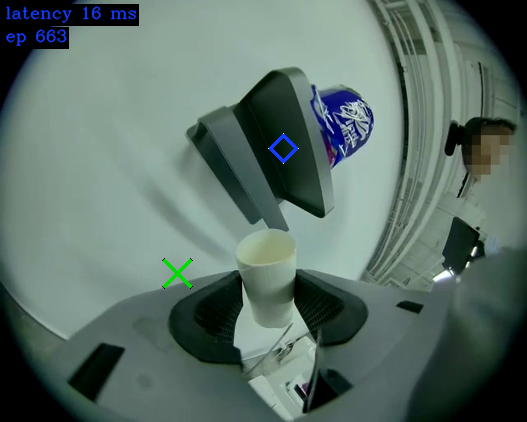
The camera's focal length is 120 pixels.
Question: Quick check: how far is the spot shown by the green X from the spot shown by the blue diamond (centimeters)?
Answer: 25 centimetres

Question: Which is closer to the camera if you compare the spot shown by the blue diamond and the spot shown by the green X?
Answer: the spot shown by the blue diamond

